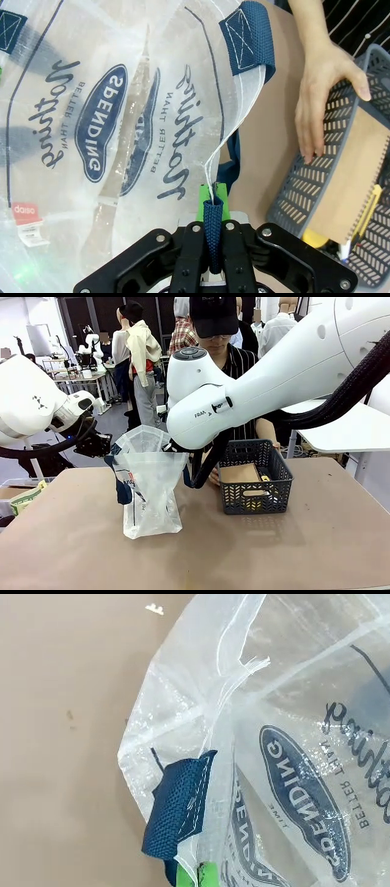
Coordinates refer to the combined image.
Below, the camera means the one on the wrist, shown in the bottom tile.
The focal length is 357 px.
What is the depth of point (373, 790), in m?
0.29
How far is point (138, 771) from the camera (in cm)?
15.1
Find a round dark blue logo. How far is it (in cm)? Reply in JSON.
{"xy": [304, 801], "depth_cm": 30.5}
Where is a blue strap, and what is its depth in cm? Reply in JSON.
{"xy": [178, 808], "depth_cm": 13.7}
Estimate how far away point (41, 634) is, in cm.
31.8
